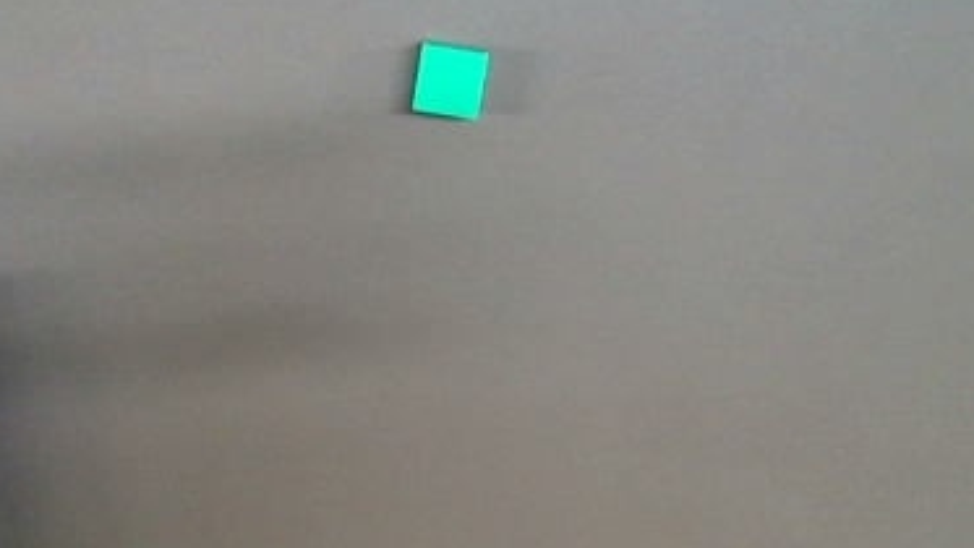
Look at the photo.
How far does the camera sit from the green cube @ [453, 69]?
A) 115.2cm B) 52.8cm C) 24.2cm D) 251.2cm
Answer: B
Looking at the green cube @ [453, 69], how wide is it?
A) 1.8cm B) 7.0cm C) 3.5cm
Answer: C
